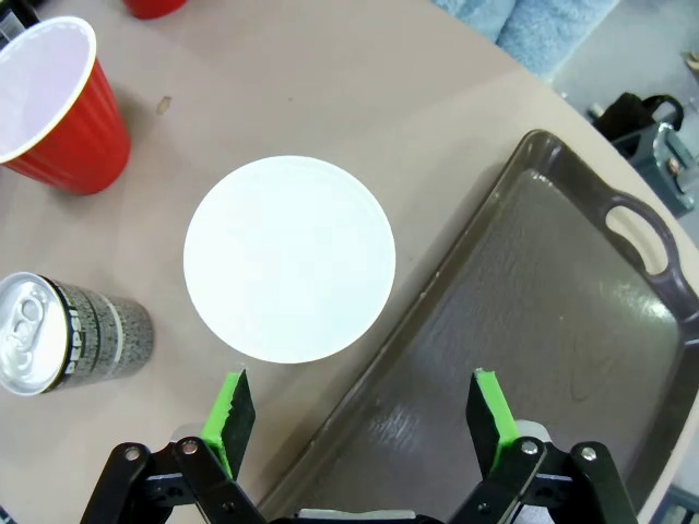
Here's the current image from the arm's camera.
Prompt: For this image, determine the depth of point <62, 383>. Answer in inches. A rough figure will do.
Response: 5 inches

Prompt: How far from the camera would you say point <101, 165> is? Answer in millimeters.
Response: 212 millimeters

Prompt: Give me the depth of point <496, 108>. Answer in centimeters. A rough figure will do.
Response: 29 centimeters

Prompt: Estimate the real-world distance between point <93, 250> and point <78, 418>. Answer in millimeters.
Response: 119 millimeters

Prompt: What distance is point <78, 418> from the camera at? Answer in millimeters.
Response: 214 millimeters

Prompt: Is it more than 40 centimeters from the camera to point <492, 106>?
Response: no

